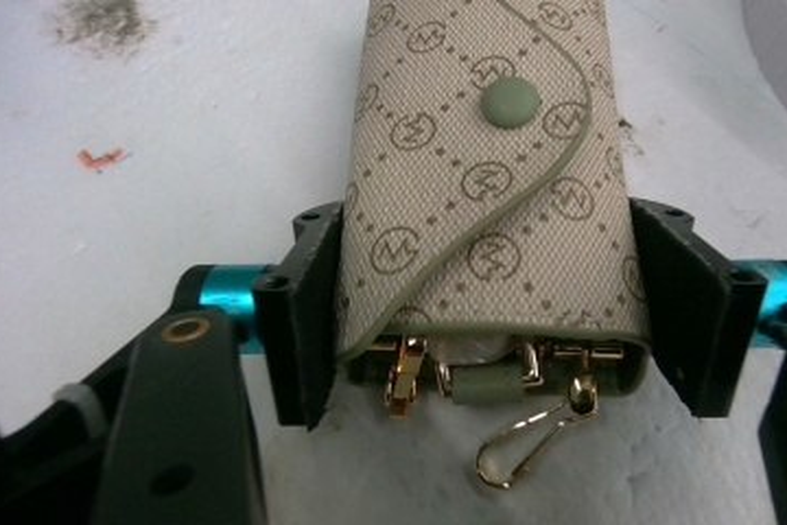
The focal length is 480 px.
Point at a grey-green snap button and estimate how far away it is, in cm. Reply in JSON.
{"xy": [510, 103], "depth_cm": 8.0}
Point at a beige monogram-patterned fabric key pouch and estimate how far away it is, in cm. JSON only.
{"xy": [490, 187], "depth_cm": 7.5}
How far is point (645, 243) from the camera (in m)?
0.082
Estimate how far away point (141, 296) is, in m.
0.105
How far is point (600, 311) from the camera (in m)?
0.071
